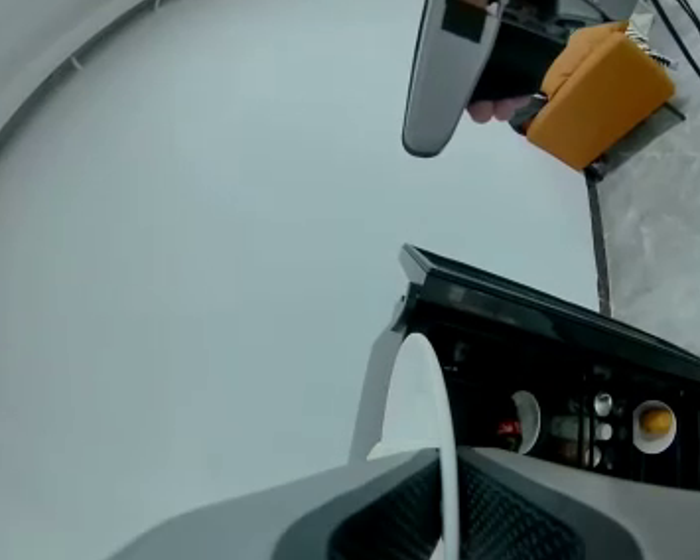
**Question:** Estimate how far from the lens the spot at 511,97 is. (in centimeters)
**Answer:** Approximately 15.7 cm.

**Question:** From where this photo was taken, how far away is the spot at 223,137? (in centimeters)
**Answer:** Approximately 99.6 cm.

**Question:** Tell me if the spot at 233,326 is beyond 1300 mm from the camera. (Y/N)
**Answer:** N.

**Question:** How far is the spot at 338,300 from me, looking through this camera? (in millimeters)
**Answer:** Approximately 844 mm.

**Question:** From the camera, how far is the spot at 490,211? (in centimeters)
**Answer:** Approximately 105.6 cm.

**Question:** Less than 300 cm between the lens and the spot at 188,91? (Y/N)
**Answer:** Y.

